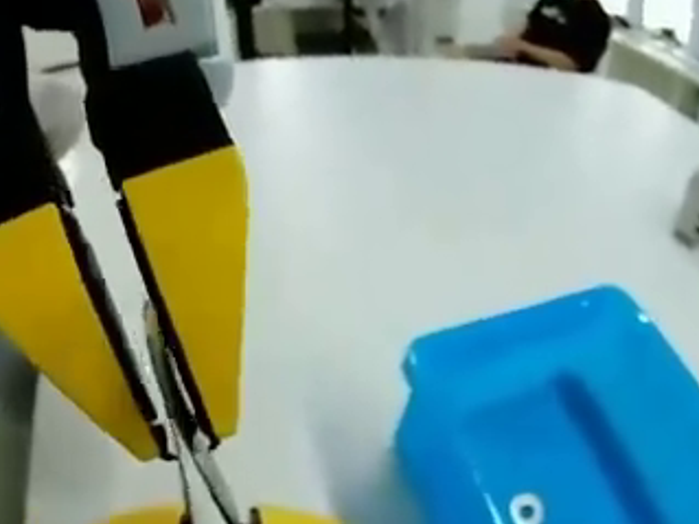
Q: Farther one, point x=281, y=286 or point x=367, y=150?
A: point x=367, y=150
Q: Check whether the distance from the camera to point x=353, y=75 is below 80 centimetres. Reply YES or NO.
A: YES
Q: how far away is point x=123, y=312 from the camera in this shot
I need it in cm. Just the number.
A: 22
